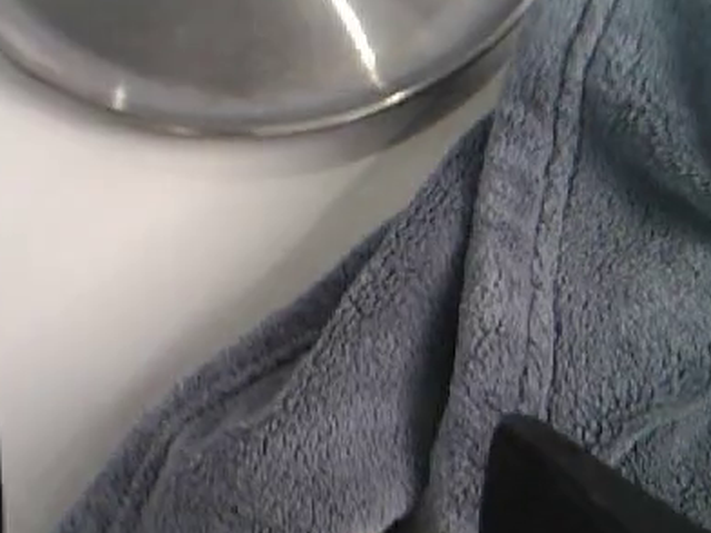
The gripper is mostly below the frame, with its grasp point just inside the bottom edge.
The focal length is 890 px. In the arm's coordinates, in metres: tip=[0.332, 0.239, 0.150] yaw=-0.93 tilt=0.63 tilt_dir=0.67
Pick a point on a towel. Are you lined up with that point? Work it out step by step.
Towel: pixel (561, 272)
Where the gripper would land, going straight down: (237, 525)
Error right in the image ≈ 0.084 m
Error up in the image ≈ 0.064 m
Image right, in the arm's axes = (cos(yaw), sin(yaw)) = (cos(-0.93), sin(-0.93)) = (0.598, -0.802)
Image up, in the arm's axes = (-sin(yaw), cos(yaw)) = (0.802, 0.598)
Move = error right * image right + error up * image up = 0.084 * (0.598, -0.802) + 0.064 * (0.802, 0.598) = (0.102, -0.029) m
Target = tip + move = (0.332, 0.239) + (0.102, -0.029) = (0.434, 0.210) m
Distance to move = sqrt(0.102^2 + (-0.029)^2) = 0.106 m
Lined up (within 0.02 m)? 0.106 >= 0.02, so no
